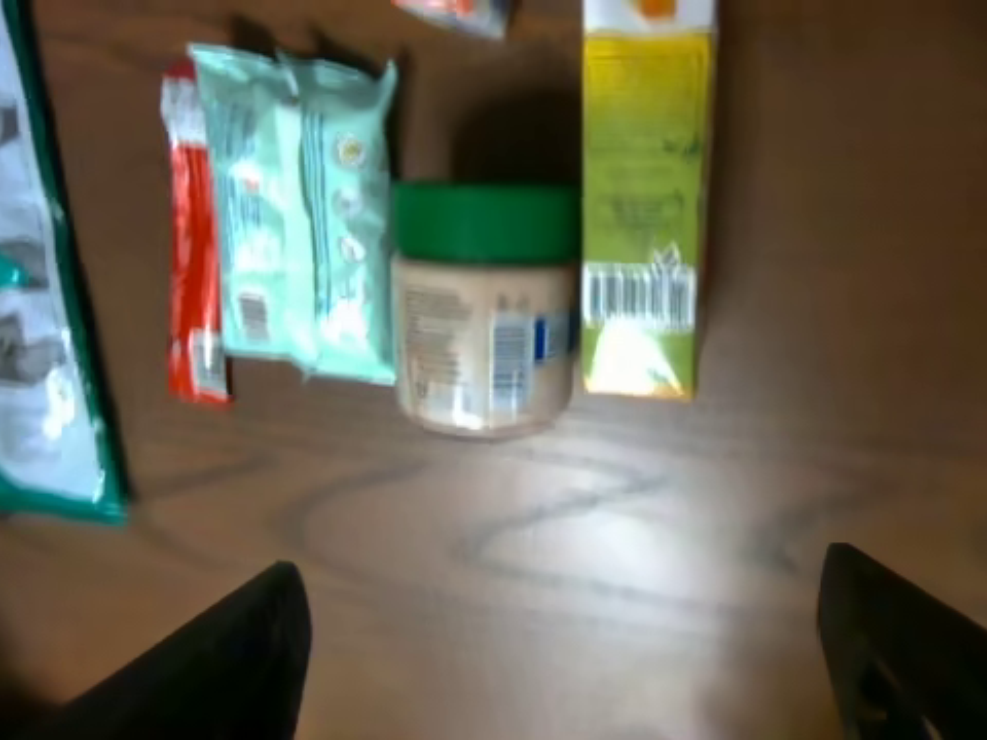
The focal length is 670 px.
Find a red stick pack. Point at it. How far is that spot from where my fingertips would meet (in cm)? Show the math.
Where the fingertips would meet: pixel (547, 612), depth ≈ 9.5 cm
Red stick pack: pixel (196, 358), depth ≈ 31.0 cm
Ahead = object depth − fingertip depth = 31.0 − 9.5 = 21.5 cm
Right of the fingertips ≈ -16.4 cm
Down from the fingertips ≈ -3.9 cm
Straight-line distance = √(ahead² + right² + down²) = √(21.5² + (-16.4)² + (-3.9)²) = 27.3 cm
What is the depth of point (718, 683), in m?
0.32
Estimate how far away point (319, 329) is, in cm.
28.1
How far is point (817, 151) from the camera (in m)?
0.24
